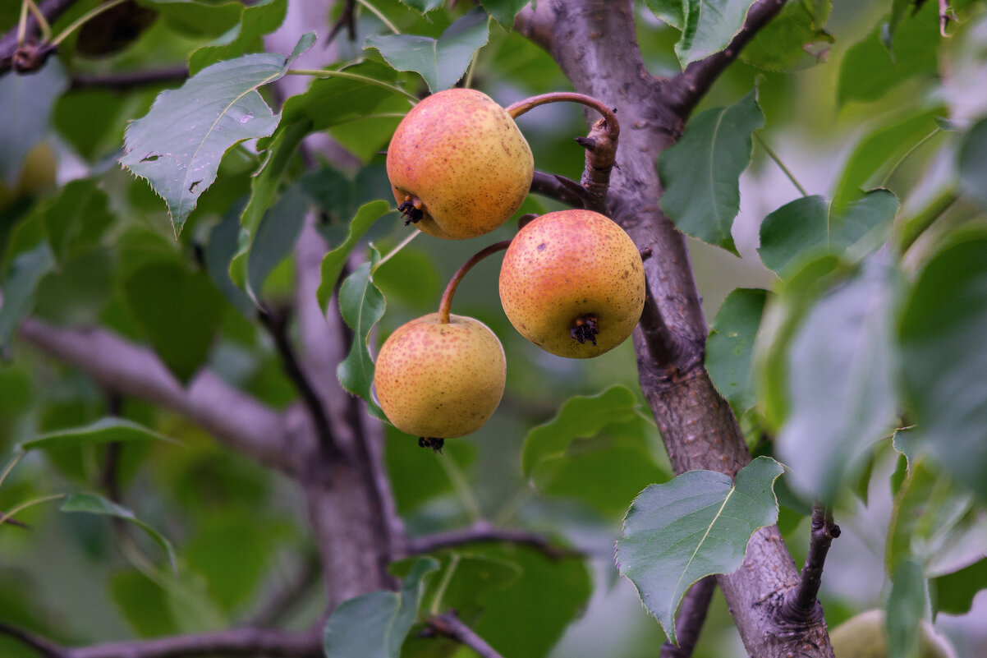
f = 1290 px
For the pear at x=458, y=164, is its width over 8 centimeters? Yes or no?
No.

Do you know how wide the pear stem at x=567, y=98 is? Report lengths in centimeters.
0.3 centimeters.

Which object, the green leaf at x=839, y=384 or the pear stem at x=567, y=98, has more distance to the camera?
The pear stem.

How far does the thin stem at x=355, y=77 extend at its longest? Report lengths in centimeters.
4.0 centimeters.

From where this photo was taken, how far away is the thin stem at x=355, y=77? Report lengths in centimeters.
39.9 centimeters.

